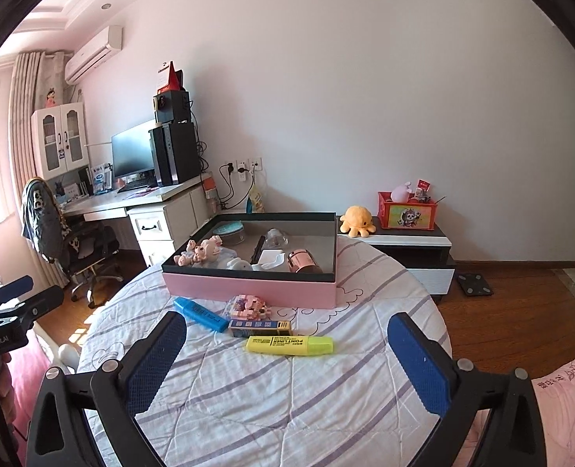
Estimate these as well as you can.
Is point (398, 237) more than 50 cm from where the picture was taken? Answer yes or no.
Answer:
yes
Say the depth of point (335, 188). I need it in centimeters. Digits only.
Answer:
148.1
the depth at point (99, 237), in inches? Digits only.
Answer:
58.2
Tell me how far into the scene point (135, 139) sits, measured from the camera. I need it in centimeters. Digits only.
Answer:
141.5
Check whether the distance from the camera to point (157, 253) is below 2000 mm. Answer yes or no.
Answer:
yes
